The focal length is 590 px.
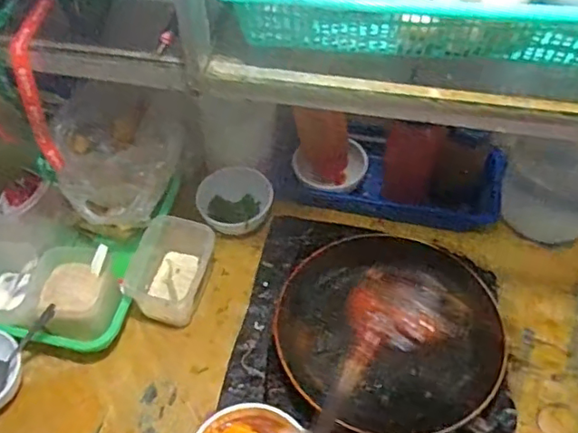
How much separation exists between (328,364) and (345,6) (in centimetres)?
37.6

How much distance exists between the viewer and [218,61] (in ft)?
1.39

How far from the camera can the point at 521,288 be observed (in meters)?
0.70

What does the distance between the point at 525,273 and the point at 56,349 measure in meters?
0.55

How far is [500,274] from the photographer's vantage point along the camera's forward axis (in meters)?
0.71

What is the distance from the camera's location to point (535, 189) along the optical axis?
0.71 metres

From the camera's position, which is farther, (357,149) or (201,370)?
(357,149)

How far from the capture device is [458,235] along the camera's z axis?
750 mm

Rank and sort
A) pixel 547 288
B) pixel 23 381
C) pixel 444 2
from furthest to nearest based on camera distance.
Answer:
pixel 547 288 > pixel 23 381 > pixel 444 2

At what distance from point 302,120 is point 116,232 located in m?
0.27

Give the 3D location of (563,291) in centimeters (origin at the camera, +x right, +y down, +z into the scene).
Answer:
(31.8, 8.7, 69.4)

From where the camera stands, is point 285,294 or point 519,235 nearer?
point 285,294

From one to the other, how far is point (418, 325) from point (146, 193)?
0.39m

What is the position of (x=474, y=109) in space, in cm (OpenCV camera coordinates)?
(12.3, -7.1, 40.1)

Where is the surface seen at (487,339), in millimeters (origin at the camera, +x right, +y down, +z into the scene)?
(206, 128, 615)

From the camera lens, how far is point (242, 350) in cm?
64.6

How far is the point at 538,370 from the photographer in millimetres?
628

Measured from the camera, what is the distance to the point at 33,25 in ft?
1.47

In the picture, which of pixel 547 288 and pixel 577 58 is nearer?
pixel 577 58

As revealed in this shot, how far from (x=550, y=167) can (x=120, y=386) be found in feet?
1.80

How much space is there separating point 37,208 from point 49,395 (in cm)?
21.6

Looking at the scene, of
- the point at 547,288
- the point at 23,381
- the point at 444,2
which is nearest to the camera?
the point at 444,2

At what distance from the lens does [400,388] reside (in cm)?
61.9
